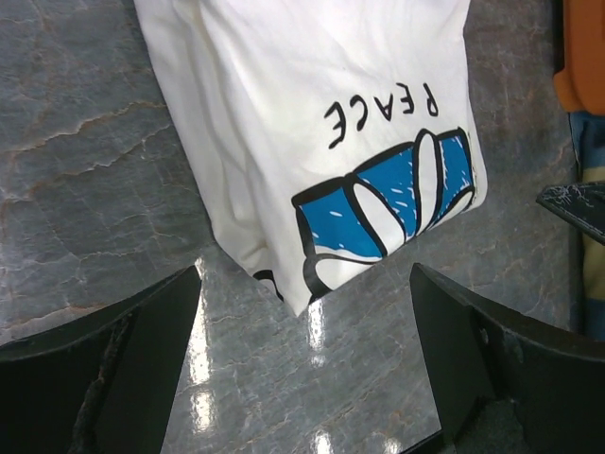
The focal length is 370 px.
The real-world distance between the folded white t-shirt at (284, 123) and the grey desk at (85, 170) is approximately 11 centimeters.
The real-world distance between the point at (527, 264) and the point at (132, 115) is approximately 48 centimeters.
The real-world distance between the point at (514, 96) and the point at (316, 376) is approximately 41 centimeters.
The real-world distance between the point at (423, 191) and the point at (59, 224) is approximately 24 centimeters.
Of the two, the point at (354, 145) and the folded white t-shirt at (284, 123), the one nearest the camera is the folded white t-shirt at (284, 123).
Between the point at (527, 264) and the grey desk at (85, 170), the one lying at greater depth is the point at (527, 264).
